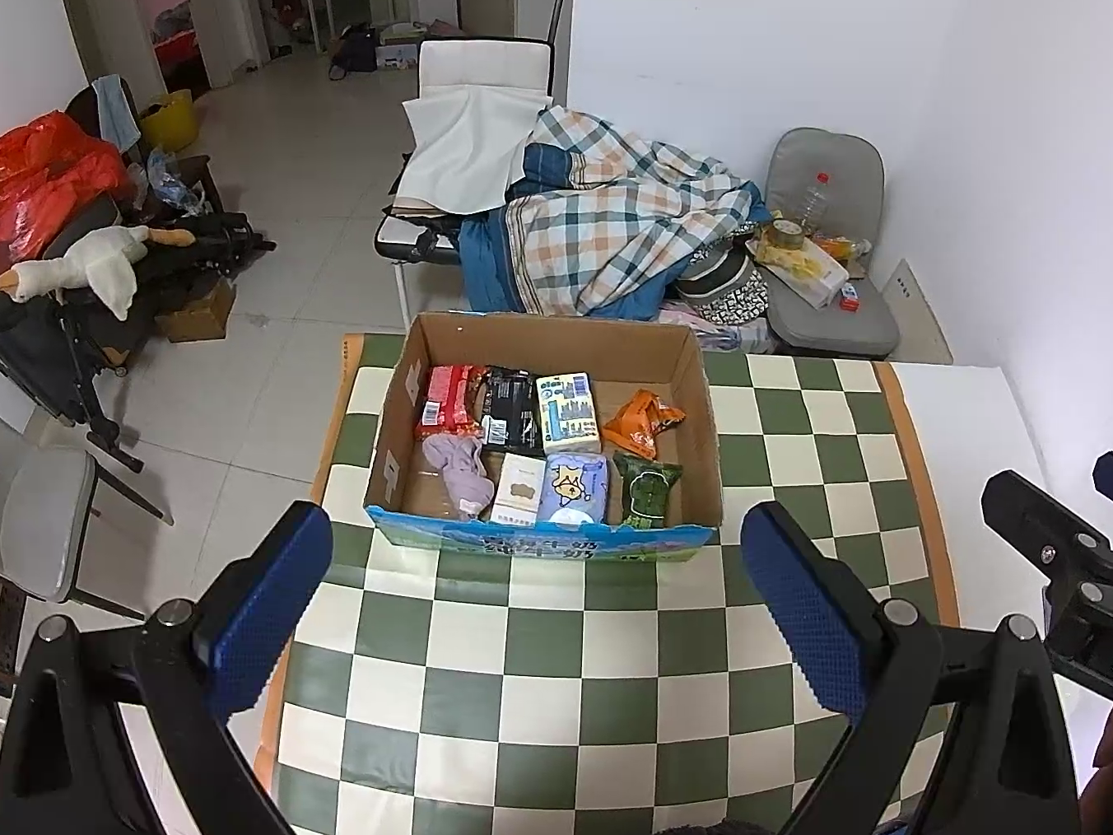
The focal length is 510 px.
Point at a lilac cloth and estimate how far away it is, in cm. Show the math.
Location: (454, 453)
Edges: (443, 433), (487, 505)
Apparent span = √((487 − 443)² + (505 − 433)²) = 84 px
Actual span ≈ 9.2 cm
Distance from the camera = focal length × actual span ÷ apparent span = 510 × 9.2 ÷ 84 = 55.9 cm
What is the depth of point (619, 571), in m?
0.50
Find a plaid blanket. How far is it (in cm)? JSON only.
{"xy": [605, 219], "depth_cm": 111.1}
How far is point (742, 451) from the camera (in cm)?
59.0
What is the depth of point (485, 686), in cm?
42.3
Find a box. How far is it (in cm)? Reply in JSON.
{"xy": [202, 319], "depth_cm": 153.6}
